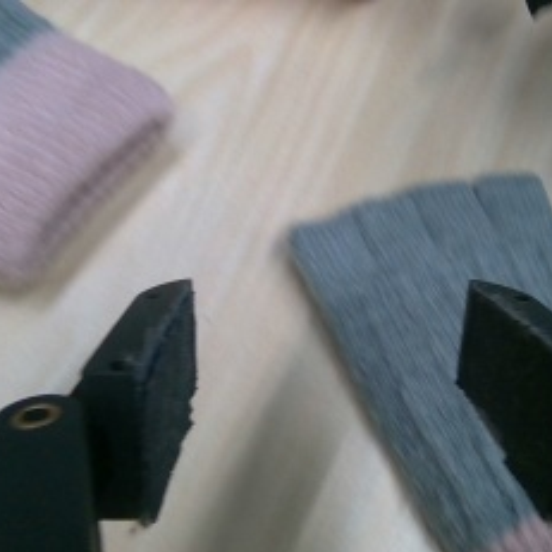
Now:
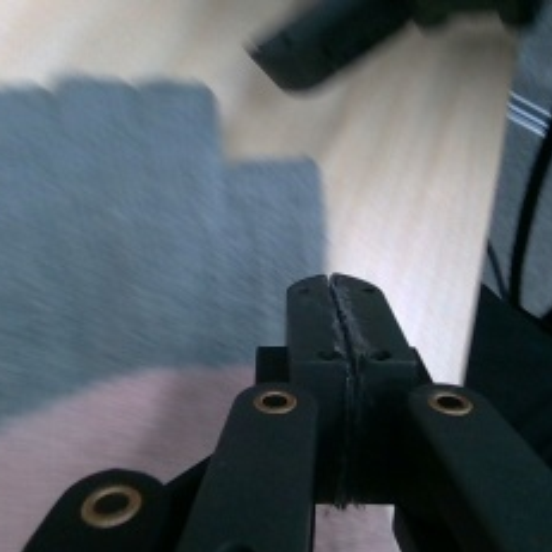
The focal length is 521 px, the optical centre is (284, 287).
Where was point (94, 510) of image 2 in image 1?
on the gripper
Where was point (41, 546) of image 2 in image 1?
on the gripper
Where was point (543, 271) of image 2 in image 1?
out of view
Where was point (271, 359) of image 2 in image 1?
on the gripper
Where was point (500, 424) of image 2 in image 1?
on the gripper
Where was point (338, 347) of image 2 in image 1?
on the gripper
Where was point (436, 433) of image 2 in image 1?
on the gripper
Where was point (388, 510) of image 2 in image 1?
out of view
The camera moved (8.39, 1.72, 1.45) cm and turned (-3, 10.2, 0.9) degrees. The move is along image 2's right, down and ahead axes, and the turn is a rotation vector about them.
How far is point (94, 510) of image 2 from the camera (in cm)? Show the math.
Same point in image 1: it moves with the camera, so can't triangulate
Depth by eye ≈ 5.5 cm
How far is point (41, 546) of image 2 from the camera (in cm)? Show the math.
Same point in image 1: it moves with the camera, so can't triangulate
Depth by eye ≈ 5.0 cm
